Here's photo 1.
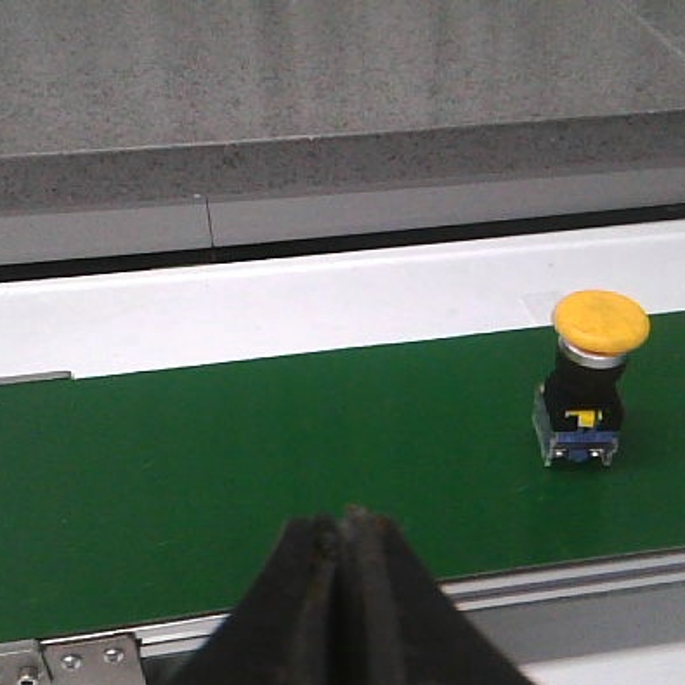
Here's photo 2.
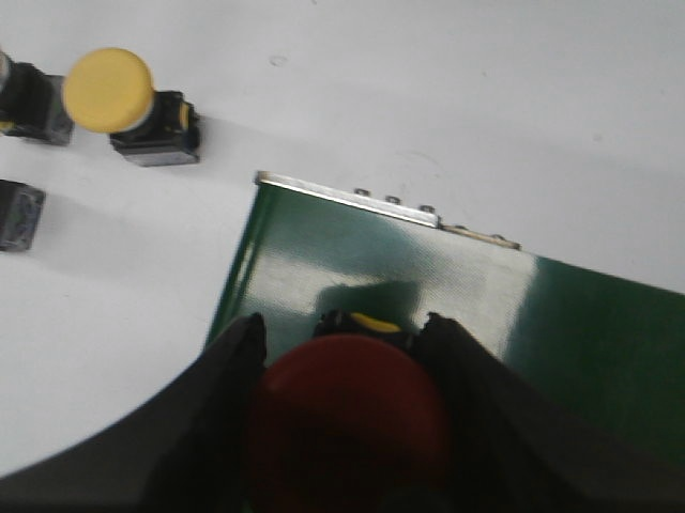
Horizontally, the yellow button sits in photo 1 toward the right.
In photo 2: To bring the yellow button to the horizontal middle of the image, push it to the right.
